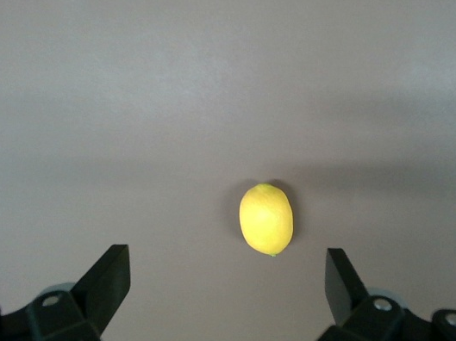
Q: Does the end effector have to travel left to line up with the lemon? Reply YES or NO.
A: NO.
